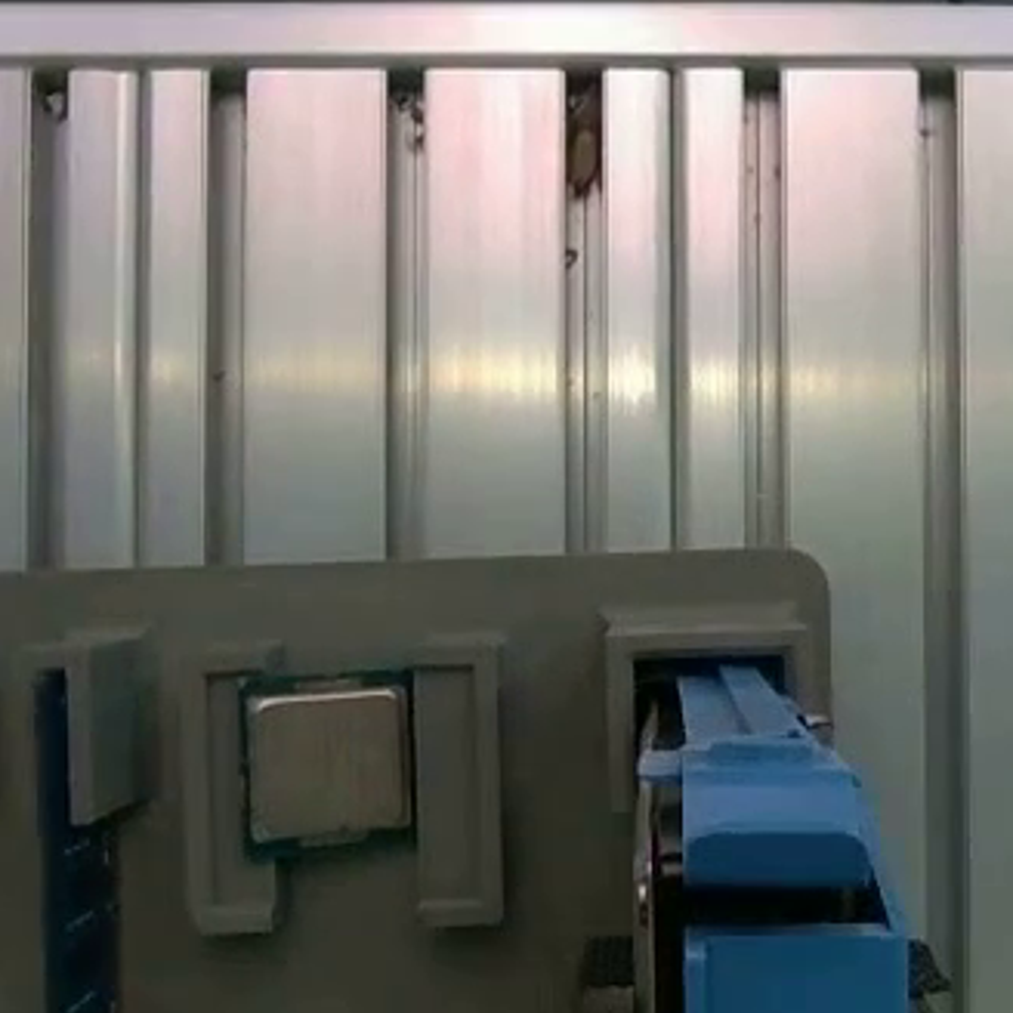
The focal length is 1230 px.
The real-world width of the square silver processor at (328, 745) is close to 3 cm.
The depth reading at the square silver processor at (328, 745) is 25 cm.
